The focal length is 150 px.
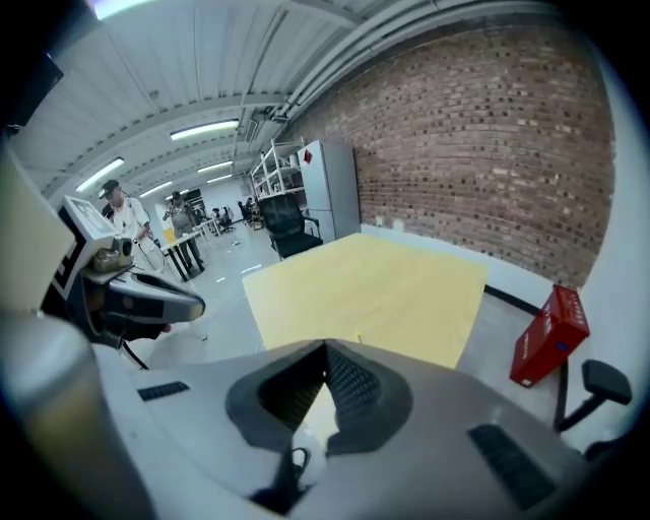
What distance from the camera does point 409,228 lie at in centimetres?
161.2

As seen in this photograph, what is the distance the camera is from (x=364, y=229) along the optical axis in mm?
2214

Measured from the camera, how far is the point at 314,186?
1792 mm

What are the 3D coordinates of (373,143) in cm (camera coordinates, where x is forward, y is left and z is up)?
(148.9, -52.9, 138.5)

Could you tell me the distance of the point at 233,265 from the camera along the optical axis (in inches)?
96.96

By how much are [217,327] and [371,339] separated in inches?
62.56

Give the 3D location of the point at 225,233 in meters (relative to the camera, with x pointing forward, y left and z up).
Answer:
(5.066, 3.789, 1.102)

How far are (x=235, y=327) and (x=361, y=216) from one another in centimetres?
207.3

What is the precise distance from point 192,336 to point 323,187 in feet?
6.944

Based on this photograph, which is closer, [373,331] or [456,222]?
[373,331]

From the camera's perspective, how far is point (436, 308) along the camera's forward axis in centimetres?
27.5

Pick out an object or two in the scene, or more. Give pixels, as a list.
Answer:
- red crate [547,336]

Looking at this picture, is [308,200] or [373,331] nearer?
[373,331]

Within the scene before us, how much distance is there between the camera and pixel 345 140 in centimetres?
176.1

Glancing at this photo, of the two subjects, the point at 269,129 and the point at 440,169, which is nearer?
the point at 440,169

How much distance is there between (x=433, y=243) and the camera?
1.442 metres

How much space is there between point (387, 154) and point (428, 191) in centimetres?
60.8

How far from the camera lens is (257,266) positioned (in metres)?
2.286
